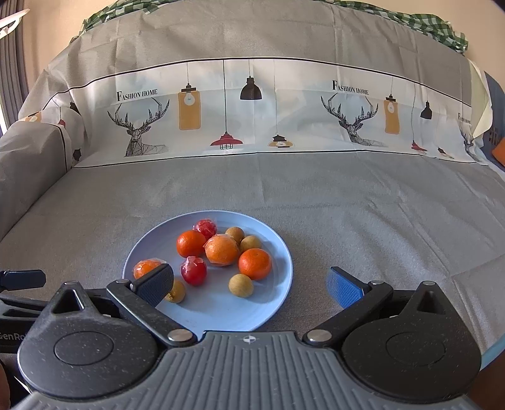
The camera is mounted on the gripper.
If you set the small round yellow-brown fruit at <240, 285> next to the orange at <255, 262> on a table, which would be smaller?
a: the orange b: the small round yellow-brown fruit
b
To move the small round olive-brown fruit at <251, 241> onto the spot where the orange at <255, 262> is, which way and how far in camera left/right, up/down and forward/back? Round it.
Right 0.00 meters / down 0.02 meters / back 0.04 meters.
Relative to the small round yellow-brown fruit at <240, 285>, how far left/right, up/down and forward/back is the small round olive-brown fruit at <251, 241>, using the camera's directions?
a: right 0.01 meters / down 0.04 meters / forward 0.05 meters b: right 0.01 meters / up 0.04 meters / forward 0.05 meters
b
